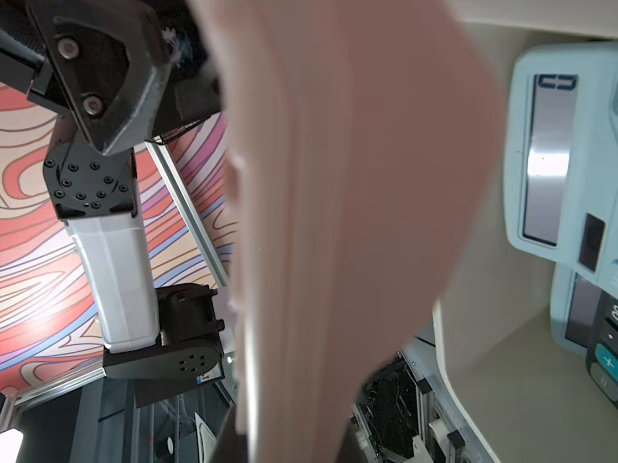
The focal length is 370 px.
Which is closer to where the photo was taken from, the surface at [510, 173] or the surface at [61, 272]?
surface at [510, 173]
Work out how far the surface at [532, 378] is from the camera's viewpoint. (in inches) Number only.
11.7
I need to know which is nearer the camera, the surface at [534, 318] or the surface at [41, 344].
surface at [534, 318]
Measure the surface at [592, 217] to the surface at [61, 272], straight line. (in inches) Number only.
32.7
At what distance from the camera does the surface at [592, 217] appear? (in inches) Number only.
7.6
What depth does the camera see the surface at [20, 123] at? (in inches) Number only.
22.3
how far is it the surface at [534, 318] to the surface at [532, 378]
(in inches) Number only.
1.7
